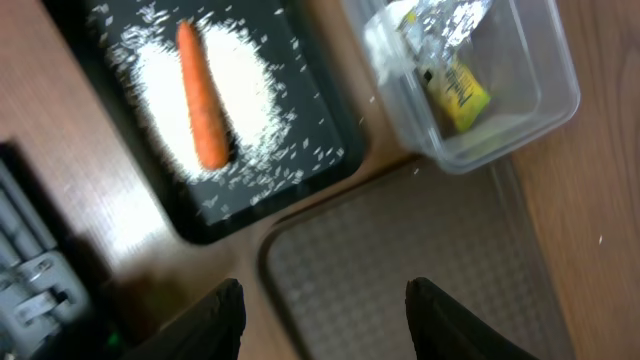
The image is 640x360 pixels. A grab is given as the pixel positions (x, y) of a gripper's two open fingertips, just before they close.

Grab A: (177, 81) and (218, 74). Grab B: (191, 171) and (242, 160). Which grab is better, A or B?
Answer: A

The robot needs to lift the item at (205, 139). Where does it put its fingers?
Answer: [[176, 99], [229, 92]]

